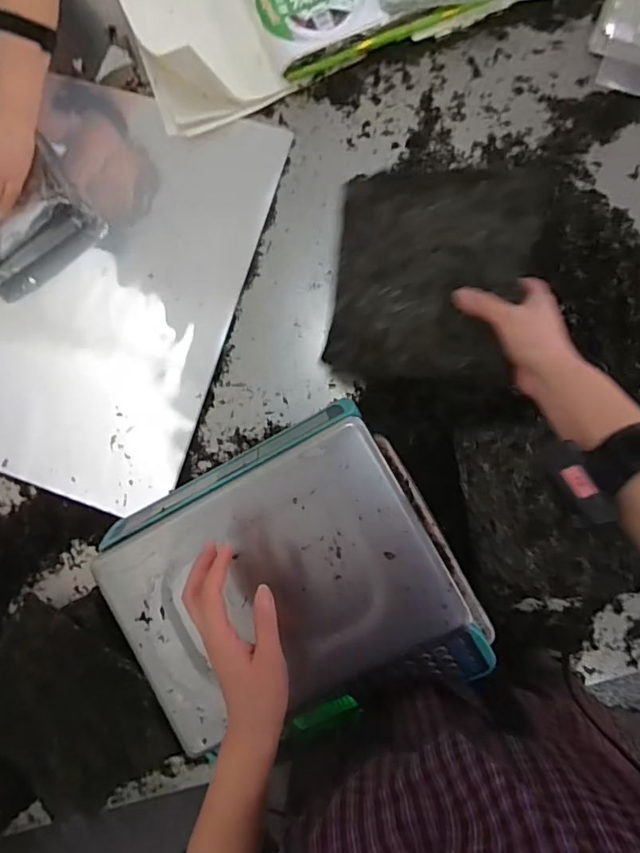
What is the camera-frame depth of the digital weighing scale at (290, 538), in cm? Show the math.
Edge pixels: (146, 681), (436, 522)
Physical span across the view ≈ 36.0 cm
Span in the image = √((436 − 146)² + (681 − 522)²) = 331 px
Focal length ≈ 530 px
Distance from the camera = focal length × physical span ÷ span in the image = 530 × 36.0 ÷ 331 = 57.6 cm
